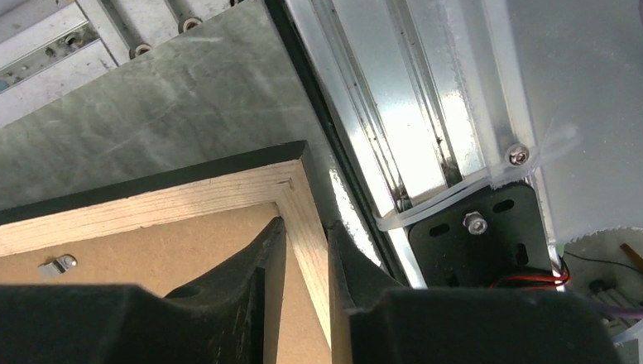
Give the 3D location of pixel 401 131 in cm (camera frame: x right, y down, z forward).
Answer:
(4.0, -2.6, 18.1)

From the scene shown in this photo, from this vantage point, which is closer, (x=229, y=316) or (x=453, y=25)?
(x=229, y=316)

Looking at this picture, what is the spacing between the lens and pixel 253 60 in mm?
168

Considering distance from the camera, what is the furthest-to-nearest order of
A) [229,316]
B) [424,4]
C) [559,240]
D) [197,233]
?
[559,240] > [197,233] > [424,4] > [229,316]

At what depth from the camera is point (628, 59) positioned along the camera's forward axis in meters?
0.165

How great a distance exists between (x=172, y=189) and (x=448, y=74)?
14.1cm

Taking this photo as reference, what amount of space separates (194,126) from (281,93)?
4.8 centimetres

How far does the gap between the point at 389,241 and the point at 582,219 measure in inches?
4.22

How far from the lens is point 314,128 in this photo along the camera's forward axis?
7.13 inches

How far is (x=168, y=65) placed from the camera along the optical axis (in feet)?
0.552

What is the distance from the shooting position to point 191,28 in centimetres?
16.2

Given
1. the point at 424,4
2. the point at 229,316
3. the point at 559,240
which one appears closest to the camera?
the point at 229,316

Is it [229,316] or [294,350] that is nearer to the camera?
[229,316]

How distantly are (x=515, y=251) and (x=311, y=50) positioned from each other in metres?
0.157

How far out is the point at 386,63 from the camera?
167 millimetres

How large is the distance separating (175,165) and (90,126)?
0.046 meters

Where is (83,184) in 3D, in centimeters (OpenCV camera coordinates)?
(-12.9, 0.1, 19.3)

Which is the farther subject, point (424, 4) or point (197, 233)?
point (197, 233)

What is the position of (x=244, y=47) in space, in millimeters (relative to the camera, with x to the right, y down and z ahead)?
(-36, -62, 165)

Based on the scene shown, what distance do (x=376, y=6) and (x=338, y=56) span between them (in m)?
0.027

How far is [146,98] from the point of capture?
17.4cm

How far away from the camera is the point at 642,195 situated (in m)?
0.192

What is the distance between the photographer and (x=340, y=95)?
17.4cm
